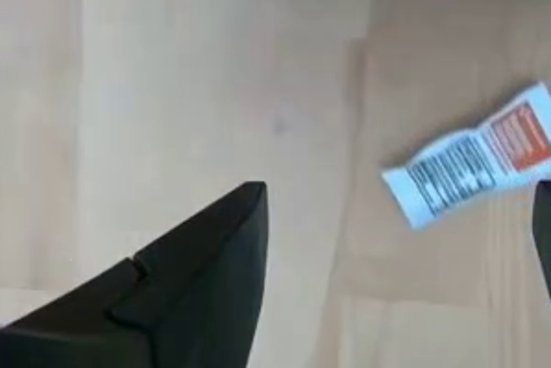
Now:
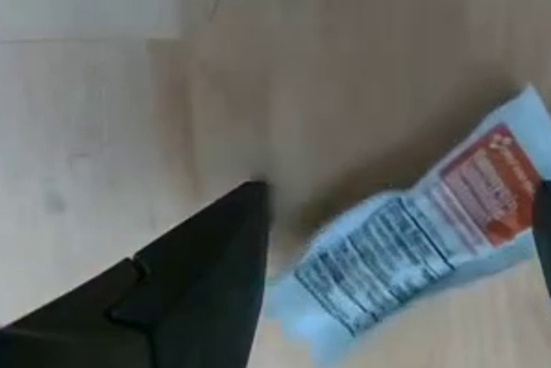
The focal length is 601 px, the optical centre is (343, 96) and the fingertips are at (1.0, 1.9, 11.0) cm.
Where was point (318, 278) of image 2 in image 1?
[420, 174]
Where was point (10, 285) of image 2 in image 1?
[240, 169]
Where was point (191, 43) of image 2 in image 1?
[372, 42]
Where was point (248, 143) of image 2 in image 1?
[391, 98]
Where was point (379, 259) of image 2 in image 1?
[454, 169]
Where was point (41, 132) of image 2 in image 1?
[282, 85]
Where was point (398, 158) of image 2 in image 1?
[468, 113]
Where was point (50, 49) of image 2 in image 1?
[299, 39]
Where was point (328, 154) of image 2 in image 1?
[431, 107]
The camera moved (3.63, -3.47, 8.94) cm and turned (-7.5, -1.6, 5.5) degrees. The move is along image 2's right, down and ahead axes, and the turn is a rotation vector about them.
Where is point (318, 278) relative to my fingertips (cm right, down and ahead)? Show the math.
In image 1: (420, 174)
Lens distortion: small
Without the rotation = (420, 174) rotated by (7.5, 1.6, -5.5) degrees = (440, 87)
Disparity in y = 87 - 278 = -191 px
Pixels from centre = 87 - 96 = -9 px
Depth = (focal length * move down - pixels from centre * move ahead) / disparity = (601 * (-3.47) - (-9) * 8.94) / (-191) = (-2085.47 - (-80.46)) / (-191) = -2005.01 / (-191) = 10.5 cm
Right of the camera = (x - centre x) * depth / focal length = (318 - 343) * 10.5 / 601 = -0.4 cm
Down from the camera = (y - centre y) * depth / focal length = (278 - 96) * 10.5 / 601 = 3.2 cm
From the fingertips = (right, down, depth) - fingertips = (-0.4, 3.2, 10.5) - (1.0, 1.9, 11.0) = (-1.4, 1.3, -0.5) cm
Would the fingertips close on that exact spot? maybe
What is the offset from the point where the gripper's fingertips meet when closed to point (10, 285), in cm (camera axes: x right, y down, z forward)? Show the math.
In image 1: (240, 169)
Lens distortion: small
Without the rotation = (240, 169) rotated by (7.5, 1.6, -5.5) degrees = (262, 99)
Disparity in x = 262 - 10 = 252 px
Pixels from centre = 262 - 343 = -81 px
Depth = (focal length * move right - pixels from centre * move ahead) / disparity = (601 * 3.63 - (-81) * 8.94) / 252 = (2181.63 - (-724.14)) / 252 = 2905.77 / 252 = 11.5 cm
Right of the camera ≈ -6.5 cm
Down from the camera ≈ 3.7 cm
From the fingertips = (right, down, depth) - fingertips = (-6.5, 3.7, 11.5) - (1.0, 1.9, 11.0) = (-7.5, 1.8, 0.5) cm
Would the fingertips close on that exact spot? no
